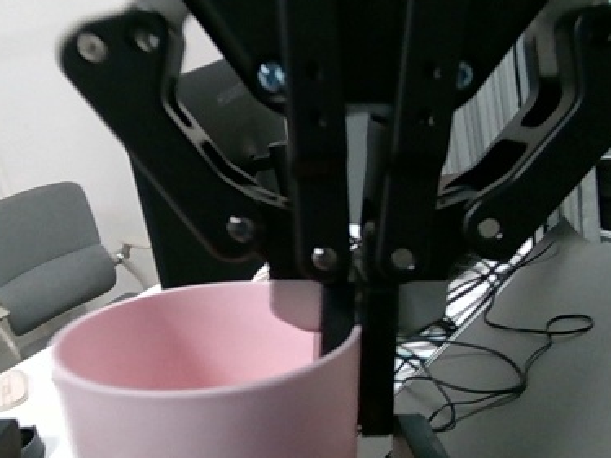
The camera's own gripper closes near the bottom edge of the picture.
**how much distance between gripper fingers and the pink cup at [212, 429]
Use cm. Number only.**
5.5

